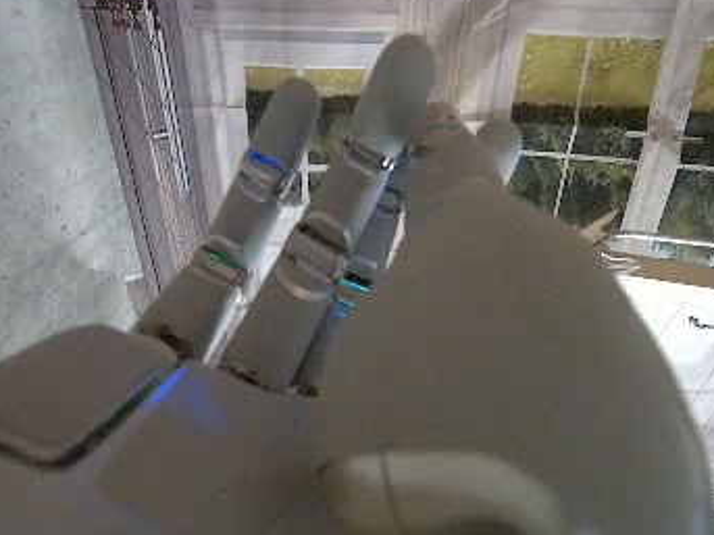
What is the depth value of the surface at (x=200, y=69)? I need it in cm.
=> I'd estimate 63.4 cm.
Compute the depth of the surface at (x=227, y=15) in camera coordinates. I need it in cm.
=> Estimated at 60.1 cm.
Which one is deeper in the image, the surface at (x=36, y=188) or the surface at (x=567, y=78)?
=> The farther one is the surface at (x=36, y=188).
